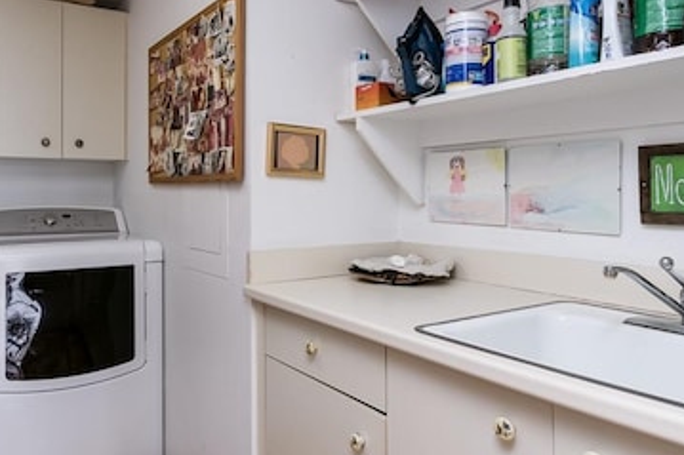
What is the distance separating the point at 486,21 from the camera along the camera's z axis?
4.76 ft

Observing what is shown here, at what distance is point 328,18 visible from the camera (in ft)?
5.79

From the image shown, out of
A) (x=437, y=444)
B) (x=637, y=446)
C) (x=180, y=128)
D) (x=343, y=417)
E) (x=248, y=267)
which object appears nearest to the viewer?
(x=637, y=446)

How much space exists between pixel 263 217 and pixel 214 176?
0.25m

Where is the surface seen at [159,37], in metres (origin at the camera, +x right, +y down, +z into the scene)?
(-0.80, -0.84, 2.18)

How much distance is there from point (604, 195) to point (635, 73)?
1.25 feet

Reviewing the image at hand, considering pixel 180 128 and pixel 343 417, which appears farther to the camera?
pixel 180 128

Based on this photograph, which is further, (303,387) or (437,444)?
(303,387)

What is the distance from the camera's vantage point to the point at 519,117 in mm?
1642

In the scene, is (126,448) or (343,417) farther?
(126,448)

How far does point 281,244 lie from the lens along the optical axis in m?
1.70

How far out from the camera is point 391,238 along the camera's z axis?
200 centimetres

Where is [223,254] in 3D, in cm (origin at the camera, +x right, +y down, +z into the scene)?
(-41, 9, 177)

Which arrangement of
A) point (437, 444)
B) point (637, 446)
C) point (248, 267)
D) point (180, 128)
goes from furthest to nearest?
point (180, 128), point (248, 267), point (437, 444), point (637, 446)

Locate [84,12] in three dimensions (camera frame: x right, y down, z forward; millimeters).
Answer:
(-1265, -1059, 2382)

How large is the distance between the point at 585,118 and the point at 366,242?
78 cm

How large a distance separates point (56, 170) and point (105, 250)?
93cm

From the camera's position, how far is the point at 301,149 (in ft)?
5.62

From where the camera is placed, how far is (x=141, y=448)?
2.18m

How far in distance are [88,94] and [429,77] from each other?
1753 mm

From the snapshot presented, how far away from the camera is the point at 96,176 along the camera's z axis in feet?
9.08

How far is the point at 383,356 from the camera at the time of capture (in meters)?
1.25

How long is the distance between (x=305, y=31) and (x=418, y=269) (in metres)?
0.85
